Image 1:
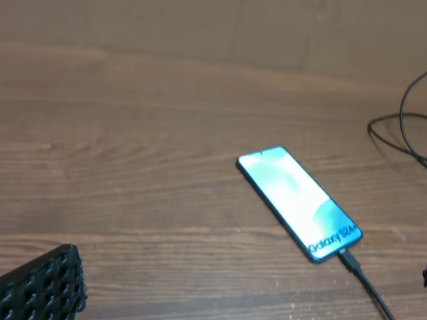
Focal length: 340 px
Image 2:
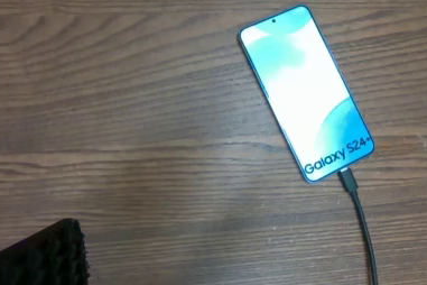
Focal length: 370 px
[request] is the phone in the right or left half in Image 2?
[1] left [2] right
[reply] [2] right
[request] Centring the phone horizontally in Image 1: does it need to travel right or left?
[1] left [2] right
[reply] [1] left
